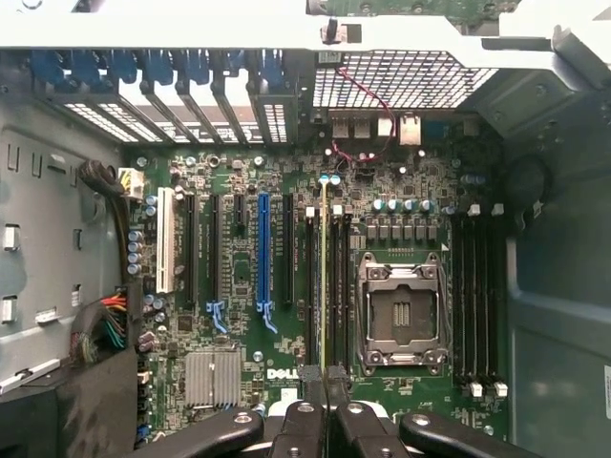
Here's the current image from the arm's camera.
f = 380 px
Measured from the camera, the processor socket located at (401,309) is 31.6 cm away.
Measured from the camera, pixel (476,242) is 32.1 cm away.
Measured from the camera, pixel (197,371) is 30.6 cm away.
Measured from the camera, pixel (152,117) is 25.5 cm away.
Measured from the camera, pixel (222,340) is 31.5 cm away.
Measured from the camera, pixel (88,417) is 22.5 cm away.
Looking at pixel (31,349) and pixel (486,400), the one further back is pixel (486,400).
